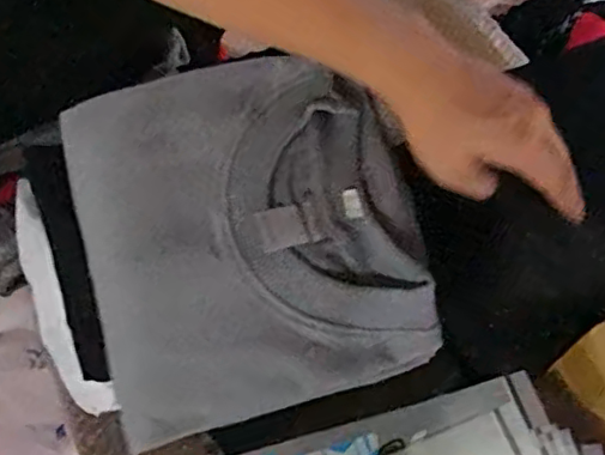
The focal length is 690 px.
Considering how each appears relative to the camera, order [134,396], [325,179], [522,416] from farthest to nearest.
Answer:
[522,416], [325,179], [134,396]

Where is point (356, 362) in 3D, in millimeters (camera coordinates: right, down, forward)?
(32, 79, 403)

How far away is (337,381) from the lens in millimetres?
399

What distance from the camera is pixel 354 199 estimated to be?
422 mm

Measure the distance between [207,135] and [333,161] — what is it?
0.079 m

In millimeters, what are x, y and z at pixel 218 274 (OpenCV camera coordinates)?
(-48, 27, 393)

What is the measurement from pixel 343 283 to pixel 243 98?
0.429 ft

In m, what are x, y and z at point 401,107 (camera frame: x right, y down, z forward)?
(0.060, -0.073, 0.411)

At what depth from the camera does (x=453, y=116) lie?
404 millimetres

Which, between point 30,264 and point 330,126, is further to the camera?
point 30,264

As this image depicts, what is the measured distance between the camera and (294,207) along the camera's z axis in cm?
40.6

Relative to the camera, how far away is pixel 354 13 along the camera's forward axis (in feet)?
1.275

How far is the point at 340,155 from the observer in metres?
0.430

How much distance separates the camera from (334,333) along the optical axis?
40.1cm

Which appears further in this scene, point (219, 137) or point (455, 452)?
point (455, 452)

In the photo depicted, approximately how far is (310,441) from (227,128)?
9.85 inches

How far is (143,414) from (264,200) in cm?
13.6

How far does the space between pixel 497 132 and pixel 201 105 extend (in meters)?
0.182

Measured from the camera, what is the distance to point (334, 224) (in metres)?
0.413

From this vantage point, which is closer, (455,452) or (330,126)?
(330,126)

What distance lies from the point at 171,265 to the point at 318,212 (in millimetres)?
91

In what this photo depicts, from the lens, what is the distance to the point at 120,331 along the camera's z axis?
1.285ft

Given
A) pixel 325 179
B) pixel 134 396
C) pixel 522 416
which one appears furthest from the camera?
pixel 522 416
